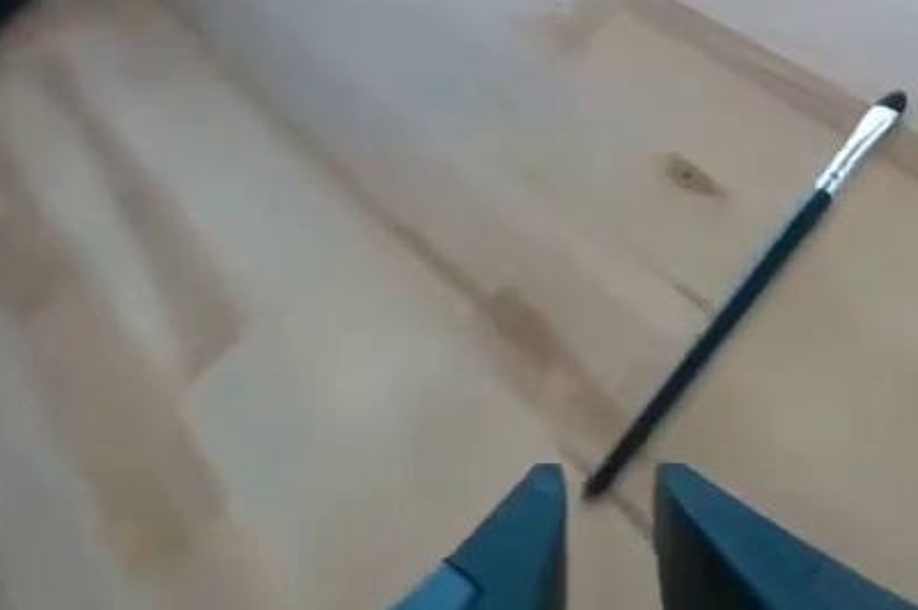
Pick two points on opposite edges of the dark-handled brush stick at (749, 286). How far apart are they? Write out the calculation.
True size: about 14.8 cm
Edge pixels: (585, 498), (901, 92)
Size in pixels = sqrt((901 - 585)^2 + (498 - 92)^2) = 514 px
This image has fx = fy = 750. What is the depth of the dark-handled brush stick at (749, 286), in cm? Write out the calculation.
Depth = focal length * true size / size in pixels = 750 * 14.8 / 514 = 21.6 cm
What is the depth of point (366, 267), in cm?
26.0
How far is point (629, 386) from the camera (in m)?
0.212
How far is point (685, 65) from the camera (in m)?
0.245
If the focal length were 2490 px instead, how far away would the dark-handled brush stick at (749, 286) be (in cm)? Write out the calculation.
Depth = focal length * true size / size in pixels = 2490 * 14.8 / 514 = 71.7 cm
